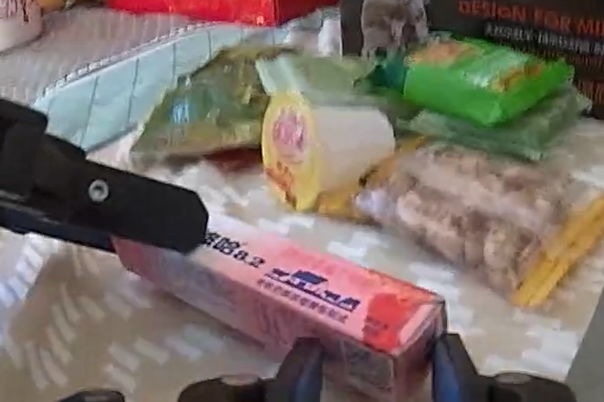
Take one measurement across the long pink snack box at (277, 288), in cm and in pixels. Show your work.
Real span ≈ 2.7 cm
Endpoints: (254, 341), (298, 244)
Span in the image = √((298 − 254)² + (341 − 244)²) = 107 px
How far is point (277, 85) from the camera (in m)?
0.29
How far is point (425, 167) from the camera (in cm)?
23.7
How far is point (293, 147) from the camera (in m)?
0.25
